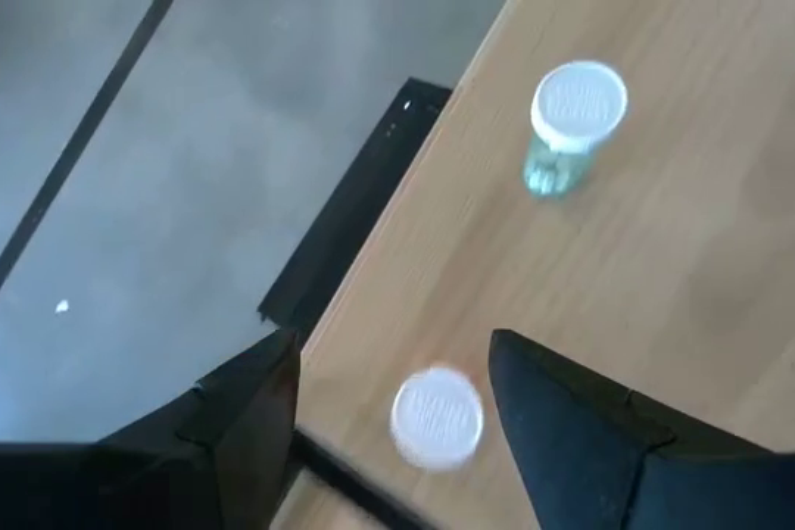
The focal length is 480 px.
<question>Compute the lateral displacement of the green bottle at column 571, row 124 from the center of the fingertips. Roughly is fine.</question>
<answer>From here, 0.05 m right.</answer>
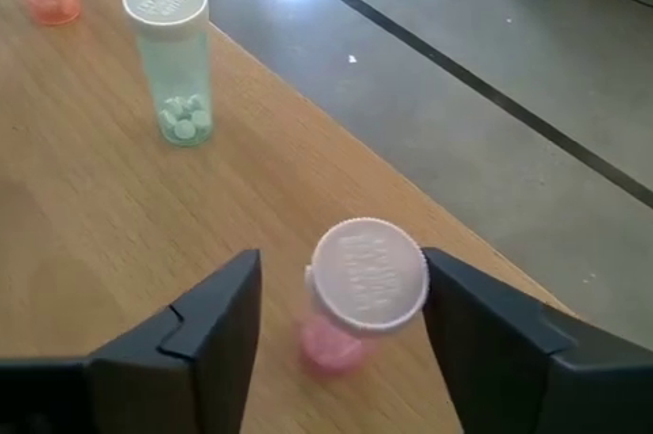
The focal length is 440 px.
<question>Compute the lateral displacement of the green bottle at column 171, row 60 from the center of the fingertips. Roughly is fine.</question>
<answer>From here, 0.06 m left.</answer>
